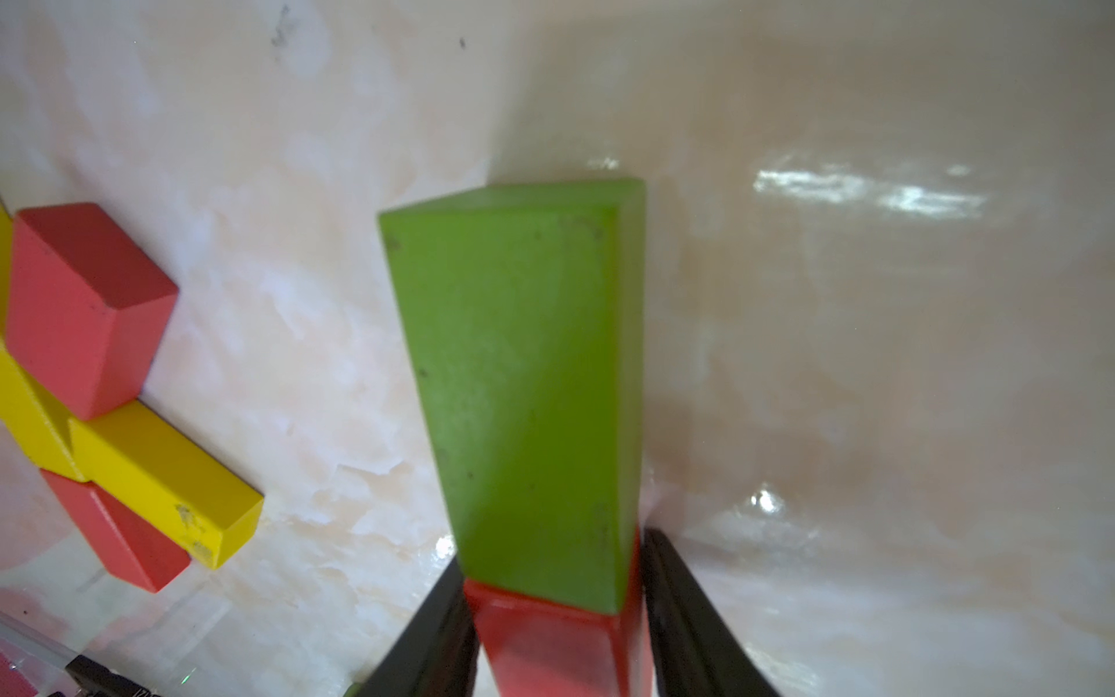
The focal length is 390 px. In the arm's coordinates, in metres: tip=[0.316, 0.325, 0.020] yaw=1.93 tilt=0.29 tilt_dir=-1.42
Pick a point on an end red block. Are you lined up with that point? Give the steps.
End red block: pixel (559, 651)
Where the gripper would land: (562, 559)
Error right in the image ≈ 0.005 m
Error up in the image ≈ 0.005 m (measured in the arm's xy plane; from this camera angle, the point appears below the landing spot)
Image right, in the arm's axes = (cos(yaw), sin(yaw)) = (cos(1.93), sin(1.93)) = (-0.352, 0.936)
Image up, in the arm's axes = (-sin(yaw), cos(yaw)) = (-0.936, -0.352)
Move = error right · image right + error up · image up = 0.005 · (-0.352, 0.936) + 0.005 · (-0.936, -0.352) = (-0.006, 0.003) m
New position = tip + move = (0.316, 0.325) + (-0.006, 0.003) = (0.310, 0.328) m
Distance to move = √((-0.006)² + 0.003²) = 0.007 m
Lined up (within 0.02 m)? 0.007 < 0.02, so yes
